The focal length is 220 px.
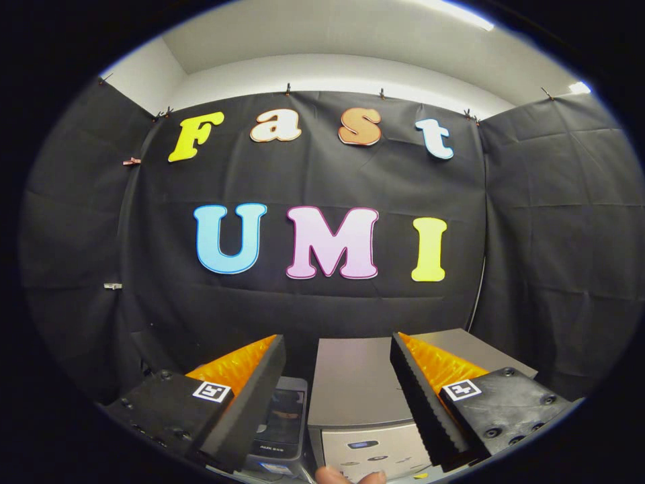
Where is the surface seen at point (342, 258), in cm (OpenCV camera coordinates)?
(7.8, 7.2, 83.4)

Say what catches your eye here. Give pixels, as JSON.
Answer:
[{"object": "black cloth wall", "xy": [550, 269]}]

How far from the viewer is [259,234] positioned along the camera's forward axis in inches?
33.05

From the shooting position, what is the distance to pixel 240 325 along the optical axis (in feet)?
2.604

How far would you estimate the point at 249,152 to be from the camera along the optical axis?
87.9 cm

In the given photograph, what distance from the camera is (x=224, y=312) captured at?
2.618ft

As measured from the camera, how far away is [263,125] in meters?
0.897

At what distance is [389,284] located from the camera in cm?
81.8

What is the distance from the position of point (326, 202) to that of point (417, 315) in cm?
65.1

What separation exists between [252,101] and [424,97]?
3.178 feet

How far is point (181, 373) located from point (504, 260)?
1672 mm

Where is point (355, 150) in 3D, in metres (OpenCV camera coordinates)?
(0.137, -0.457, 0.878)

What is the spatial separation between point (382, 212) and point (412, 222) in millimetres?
131

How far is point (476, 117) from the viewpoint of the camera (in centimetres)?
86.8

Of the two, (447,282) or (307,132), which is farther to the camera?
(307,132)

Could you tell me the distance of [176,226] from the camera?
0.838 metres
